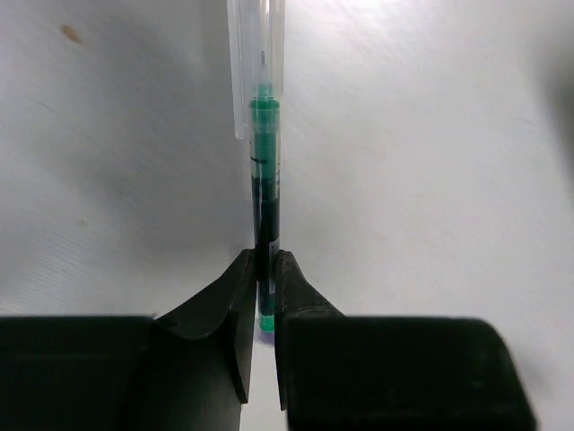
Not the pixel distance, the real one: how far is pixel 71,166 from pixel 218,252?
[A] 11 cm [B] 5 cm [C] 8 cm
-> C
Would pixel 71,166 be more than 7 cm from the camera in this shot?
[A] No [B] Yes
-> B
From the viewpoint of this shot, is the green-ink pen seen at 265,162 under 5.4 cm away?
[A] No [B] Yes
-> A
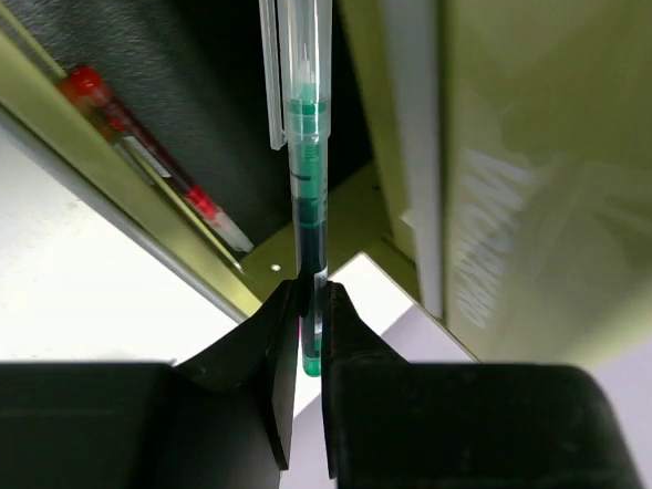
Not the pixel distance, the real one: how far is pixel 430,117 from the red pen seen at 148,149?
[A] 20 cm [B] 6 cm [C] 9 cm [D] 14 cm
-> D
Would the red pen seen at 148,149 be more than 50 cm from the camera in this shot?
[A] No [B] Yes
-> A
From the viewpoint of this shot, is pixel 320,451 under 40 cm away?
[A] No [B] Yes
-> A
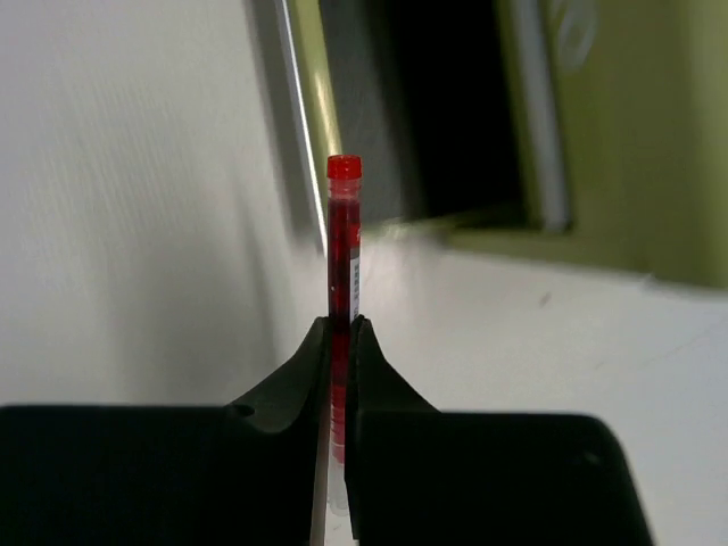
Not the pixel distance, the real one: how far is pixel 391,52 from the red pen seen at 344,228?
[A] 19 cm [B] 9 cm
-> A
Would the red pen seen at 344,228 be more than 16 cm from the camera in this shot?
[A] No [B] Yes
-> A
From the viewpoint of this shot, is pixel 538,273 under 67 cm away?
[A] No [B] Yes
-> B
